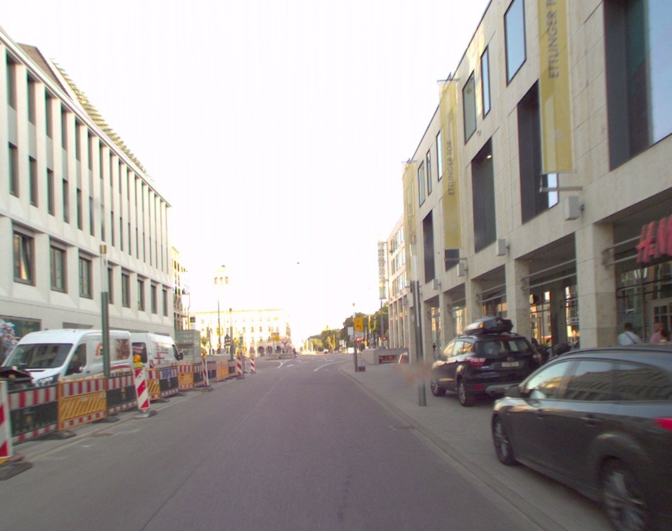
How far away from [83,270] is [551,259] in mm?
20696

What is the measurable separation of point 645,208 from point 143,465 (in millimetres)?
11612

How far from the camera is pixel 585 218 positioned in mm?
13694

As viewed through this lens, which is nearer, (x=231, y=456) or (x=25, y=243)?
(x=231, y=456)

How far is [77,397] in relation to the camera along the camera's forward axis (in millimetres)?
9795

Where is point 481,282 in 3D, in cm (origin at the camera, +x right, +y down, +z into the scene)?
(636, 85, 2320)

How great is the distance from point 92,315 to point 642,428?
80.2ft

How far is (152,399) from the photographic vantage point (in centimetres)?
1479

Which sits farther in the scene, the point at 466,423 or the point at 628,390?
the point at 466,423

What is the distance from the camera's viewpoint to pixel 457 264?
27.6m

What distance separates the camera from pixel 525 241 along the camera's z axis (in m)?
17.4

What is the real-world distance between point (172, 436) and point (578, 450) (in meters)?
7.12

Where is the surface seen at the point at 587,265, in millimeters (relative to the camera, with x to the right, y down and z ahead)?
(6302, 74, 13552)

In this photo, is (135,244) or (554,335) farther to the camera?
(135,244)

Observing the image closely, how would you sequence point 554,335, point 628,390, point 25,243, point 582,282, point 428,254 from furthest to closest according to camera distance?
point 428,254
point 554,335
point 25,243
point 582,282
point 628,390

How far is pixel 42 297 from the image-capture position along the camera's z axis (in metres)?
19.4

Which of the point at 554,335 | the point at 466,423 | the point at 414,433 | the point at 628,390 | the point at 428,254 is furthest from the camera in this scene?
the point at 428,254

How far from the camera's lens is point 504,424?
250 inches

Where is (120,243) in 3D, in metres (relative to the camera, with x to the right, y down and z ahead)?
(-12.32, -1.19, 28.27)

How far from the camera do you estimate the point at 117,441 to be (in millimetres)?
8659

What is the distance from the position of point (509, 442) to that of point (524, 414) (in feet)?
2.45

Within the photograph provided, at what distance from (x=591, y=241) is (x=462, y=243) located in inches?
429

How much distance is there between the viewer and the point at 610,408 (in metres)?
4.06
